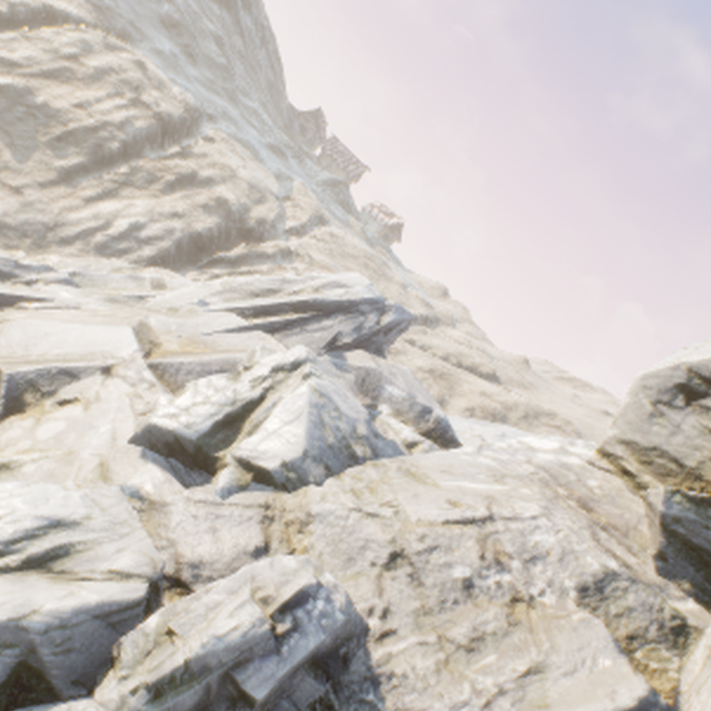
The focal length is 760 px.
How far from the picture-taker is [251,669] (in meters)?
12.1

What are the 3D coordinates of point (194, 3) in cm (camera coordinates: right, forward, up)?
(-1684, 7644, 3637)

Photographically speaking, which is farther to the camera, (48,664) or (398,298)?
(398,298)

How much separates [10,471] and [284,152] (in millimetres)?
56459

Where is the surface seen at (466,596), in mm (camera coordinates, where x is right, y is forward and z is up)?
(2073, 14878, -4643)

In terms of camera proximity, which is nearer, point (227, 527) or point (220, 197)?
point (227, 527)

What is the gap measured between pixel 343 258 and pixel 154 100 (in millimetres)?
15323

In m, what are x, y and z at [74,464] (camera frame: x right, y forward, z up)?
(-6.73, 17.51, -2.58)

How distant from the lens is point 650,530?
1750 cm

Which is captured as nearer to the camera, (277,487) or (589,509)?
(277,487)

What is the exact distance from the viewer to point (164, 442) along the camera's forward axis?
18056mm

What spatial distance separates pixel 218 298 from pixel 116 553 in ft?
44.9

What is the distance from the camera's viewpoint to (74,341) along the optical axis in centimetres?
2213

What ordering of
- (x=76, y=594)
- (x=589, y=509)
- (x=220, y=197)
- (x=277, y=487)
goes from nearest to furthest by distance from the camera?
(x=76, y=594)
(x=277, y=487)
(x=589, y=509)
(x=220, y=197)

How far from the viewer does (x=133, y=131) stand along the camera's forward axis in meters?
39.8

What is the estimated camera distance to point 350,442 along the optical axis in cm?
1921

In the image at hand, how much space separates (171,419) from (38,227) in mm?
16562

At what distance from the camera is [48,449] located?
17863 mm

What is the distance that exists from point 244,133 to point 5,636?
54441 millimetres

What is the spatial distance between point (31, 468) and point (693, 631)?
46.9 feet

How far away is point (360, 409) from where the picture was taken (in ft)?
67.7

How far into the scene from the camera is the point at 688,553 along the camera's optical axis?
53.7 feet

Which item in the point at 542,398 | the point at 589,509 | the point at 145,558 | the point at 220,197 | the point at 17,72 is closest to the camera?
the point at 145,558
